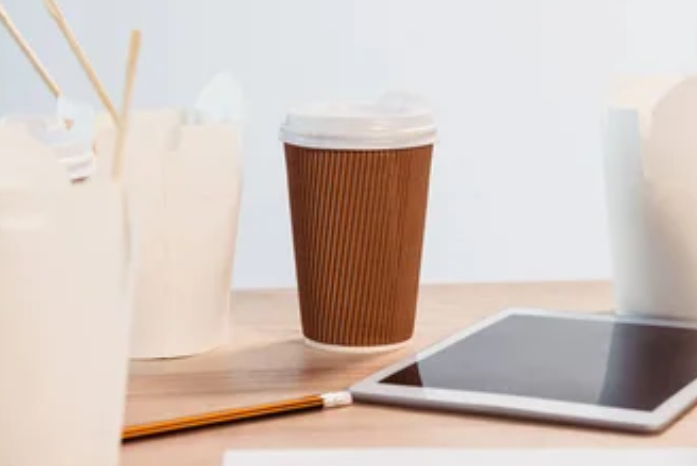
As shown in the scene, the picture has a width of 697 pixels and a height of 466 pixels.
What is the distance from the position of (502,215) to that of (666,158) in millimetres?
2148

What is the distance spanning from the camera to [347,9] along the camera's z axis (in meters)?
3.19

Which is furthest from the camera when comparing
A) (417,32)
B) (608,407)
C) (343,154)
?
(417,32)

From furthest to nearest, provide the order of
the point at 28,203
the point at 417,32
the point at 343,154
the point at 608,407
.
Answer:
the point at 417,32 > the point at 343,154 > the point at 608,407 > the point at 28,203

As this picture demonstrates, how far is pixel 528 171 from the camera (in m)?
3.27

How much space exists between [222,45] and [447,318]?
2088 mm

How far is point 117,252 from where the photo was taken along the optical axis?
75 cm

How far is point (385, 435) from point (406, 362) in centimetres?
16

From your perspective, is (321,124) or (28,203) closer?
(28,203)

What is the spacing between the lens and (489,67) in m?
3.22

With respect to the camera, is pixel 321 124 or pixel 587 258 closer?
pixel 321 124

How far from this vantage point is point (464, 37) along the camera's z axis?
320cm

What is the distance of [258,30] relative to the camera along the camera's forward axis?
10.5 feet

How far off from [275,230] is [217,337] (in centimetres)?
220

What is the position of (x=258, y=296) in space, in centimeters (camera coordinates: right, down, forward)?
(-8, 6, 128)

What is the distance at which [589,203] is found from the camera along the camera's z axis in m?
3.29

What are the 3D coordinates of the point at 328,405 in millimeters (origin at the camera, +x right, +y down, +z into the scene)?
(-13, 109, 935)

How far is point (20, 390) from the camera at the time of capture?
2.39 ft

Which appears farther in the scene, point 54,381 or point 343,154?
point 343,154

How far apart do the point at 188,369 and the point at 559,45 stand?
231cm

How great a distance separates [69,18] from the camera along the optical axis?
3201mm

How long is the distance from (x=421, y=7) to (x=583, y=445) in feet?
7.94

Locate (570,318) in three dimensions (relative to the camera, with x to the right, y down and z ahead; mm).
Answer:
(174, 67, 1156)
